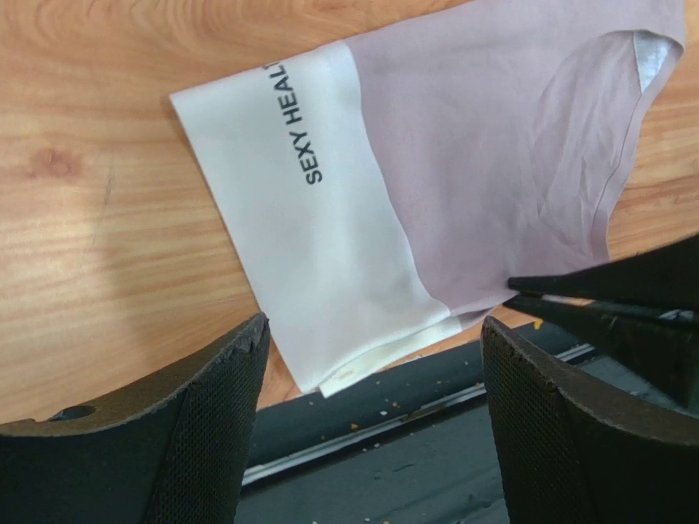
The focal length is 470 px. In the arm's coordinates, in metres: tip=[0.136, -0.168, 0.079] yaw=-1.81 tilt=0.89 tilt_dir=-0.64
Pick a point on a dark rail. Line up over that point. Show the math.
Dark rail: pixel (386, 437)
Where the gripper would land: (303, 295)
Offset right in the picture ≈ 0.046 m
Offset up in the picture ≈ -0.078 m
Picture right, in the arm's axes = (cos(yaw), sin(yaw)) = (cos(-1.81), sin(-1.81)) = (-0.237, -0.972)
Picture up, in the arm's axes = (-sin(yaw), cos(yaw)) = (0.972, -0.237)
Move = offset right × picture right + offset up × picture up = 0.046 × (-0.237, -0.972) + (-0.078) × (0.972, -0.237) = (-0.087, -0.026) m
Goal = tip + move = (0.136, -0.168) + (-0.087, -0.026) = (0.049, -0.194) m
Distance to move = √((-0.087)² + (-0.026)²) = 0.091 m
Lined up to begin with (within 0.02 m)? 0.091 ≥ 0.02, so no
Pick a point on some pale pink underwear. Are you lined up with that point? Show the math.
Pale pink underwear: pixel (495, 164)
Where the gripper would land: (303, 295)
Offset right in the picture ≈ 0.105 m
Offset up in the picture ≈ 0.066 m
Picture right, in the arm's axes = (cos(yaw), sin(yaw)) = (cos(-1.81), sin(-1.81)) = (-0.237, -0.972)
Picture up, in the arm's axes = (-sin(yaw), cos(yaw)) = (0.972, -0.237)
Move = offset right × picture right + offset up × picture up = 0.105 × (-0.237, -0.972) + 0.066 × (0.972, -0.237) = (0.039, -0.118) m
Goal = tip + move = (0.136, -0.168) + (0.039, -0.118) = (0.175, -0.286) m
Distance to move = √(0.039² + (-0.118)²) = 0.124 m
Lined up (within 0.02 m)? 0.124 ≥ 0.02, so no
